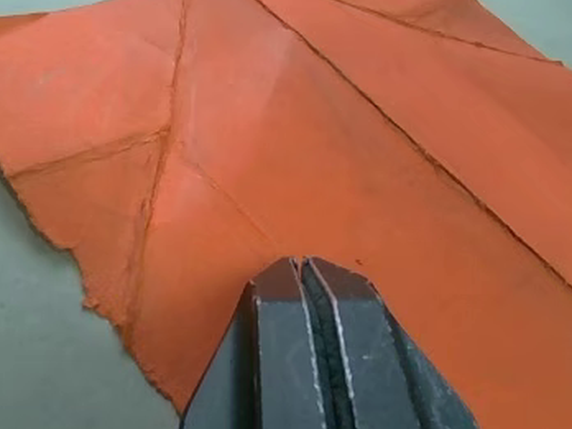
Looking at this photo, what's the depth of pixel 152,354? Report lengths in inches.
3.6 in.
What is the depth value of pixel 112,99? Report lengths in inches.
4.4 in.
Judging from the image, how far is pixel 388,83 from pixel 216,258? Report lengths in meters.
0.061 m.
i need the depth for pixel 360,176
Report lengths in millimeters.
121 mm.
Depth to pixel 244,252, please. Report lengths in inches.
4.1 in.
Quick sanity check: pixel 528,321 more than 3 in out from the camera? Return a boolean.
True
